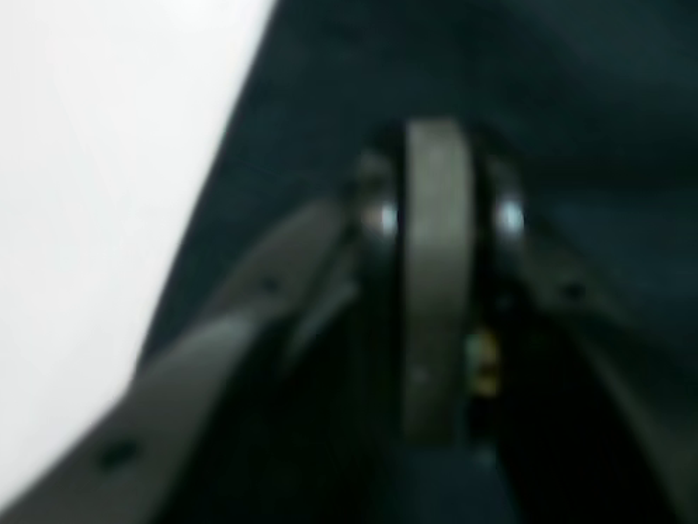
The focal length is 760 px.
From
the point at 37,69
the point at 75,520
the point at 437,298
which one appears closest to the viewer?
the point at 75,520

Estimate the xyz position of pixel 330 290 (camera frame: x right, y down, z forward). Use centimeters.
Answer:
(-0.2, 0.3, 8.8)

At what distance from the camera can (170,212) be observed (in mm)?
138

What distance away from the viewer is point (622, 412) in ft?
0.218

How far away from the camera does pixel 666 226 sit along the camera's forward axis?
5.82 inches

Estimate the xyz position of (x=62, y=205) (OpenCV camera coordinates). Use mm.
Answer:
(-49, -10, 136)

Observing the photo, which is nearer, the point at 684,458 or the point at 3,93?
the point at 684,458

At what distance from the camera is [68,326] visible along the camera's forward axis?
137mm

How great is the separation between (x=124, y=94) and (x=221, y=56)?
0.059 ft

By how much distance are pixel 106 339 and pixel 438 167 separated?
0.231 ft

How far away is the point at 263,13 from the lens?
13.9 cm

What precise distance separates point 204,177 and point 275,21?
3.1cm

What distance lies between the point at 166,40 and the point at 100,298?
4.7 cm

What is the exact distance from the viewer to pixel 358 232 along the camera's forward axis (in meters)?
0.096

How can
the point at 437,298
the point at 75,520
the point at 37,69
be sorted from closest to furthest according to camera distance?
the point at 75,520 < the point at 437,298 < the point at 37,69

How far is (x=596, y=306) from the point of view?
0.269ft

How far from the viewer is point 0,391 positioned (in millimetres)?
137

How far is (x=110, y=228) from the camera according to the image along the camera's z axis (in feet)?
0.449

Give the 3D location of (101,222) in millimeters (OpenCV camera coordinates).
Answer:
(-42, -7, 137)

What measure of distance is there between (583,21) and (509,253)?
3.03 inches

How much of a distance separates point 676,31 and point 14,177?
0.422 ft

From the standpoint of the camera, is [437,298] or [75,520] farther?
[437,298]

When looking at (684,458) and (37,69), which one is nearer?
(684,458)
